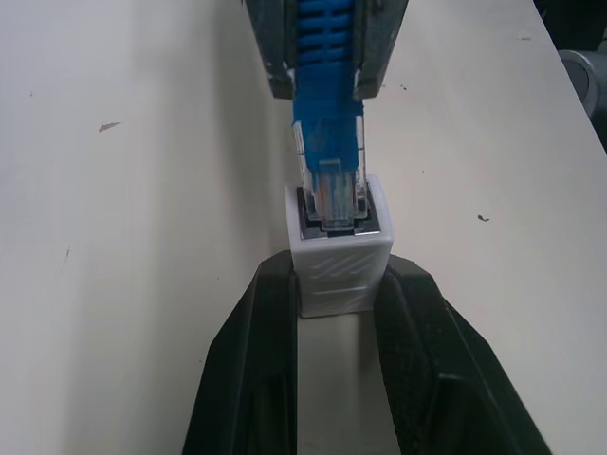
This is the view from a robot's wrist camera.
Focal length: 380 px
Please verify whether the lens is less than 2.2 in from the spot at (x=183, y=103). No
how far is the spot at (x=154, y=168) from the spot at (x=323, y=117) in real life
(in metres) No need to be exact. About 0.07 m
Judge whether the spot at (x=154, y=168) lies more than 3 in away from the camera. Yes
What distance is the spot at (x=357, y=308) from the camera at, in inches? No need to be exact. About 4 in
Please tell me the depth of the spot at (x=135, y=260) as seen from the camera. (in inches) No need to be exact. About 4 in
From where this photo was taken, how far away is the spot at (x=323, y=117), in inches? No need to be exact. About 3 in
